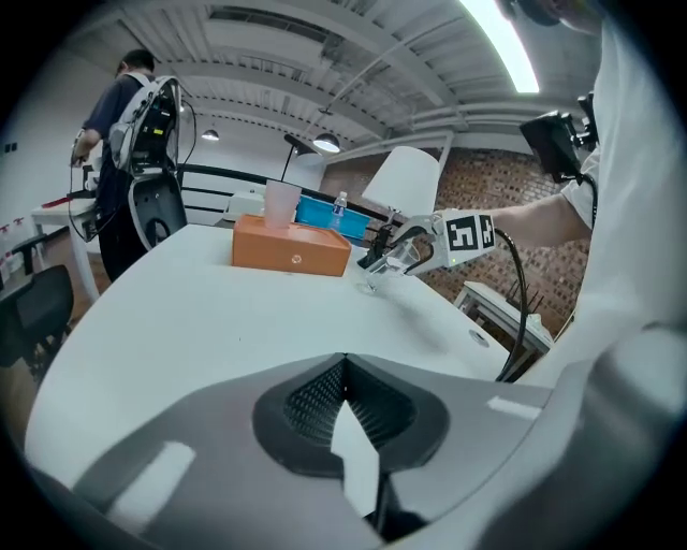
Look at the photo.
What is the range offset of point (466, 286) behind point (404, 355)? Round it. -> Something like 85 centimeters.
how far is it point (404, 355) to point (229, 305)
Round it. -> Best guess: 26 centimeters.
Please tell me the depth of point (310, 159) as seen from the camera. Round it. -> Approximately 76 centimeters.
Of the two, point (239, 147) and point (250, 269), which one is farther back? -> It's point (239, 147).
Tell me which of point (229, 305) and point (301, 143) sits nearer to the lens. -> That's point (229, 305).
